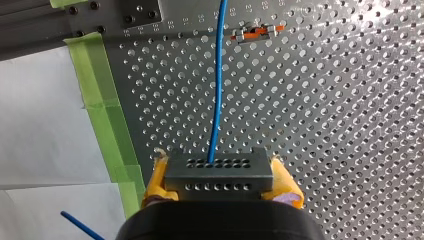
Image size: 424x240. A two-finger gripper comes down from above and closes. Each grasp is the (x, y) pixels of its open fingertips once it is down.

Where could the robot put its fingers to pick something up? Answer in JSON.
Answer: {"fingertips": [[253, 13], [257, 50]]}

